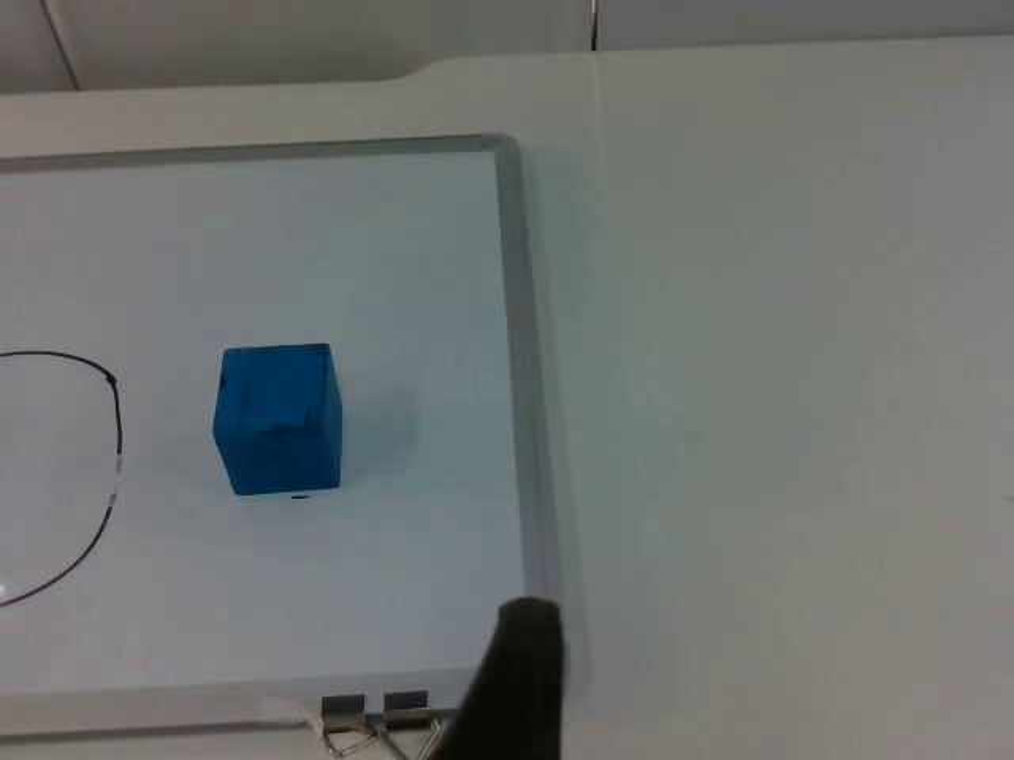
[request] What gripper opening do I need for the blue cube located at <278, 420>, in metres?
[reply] 0.058 meters.
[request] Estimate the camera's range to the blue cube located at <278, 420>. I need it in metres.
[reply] 0.417 meters.
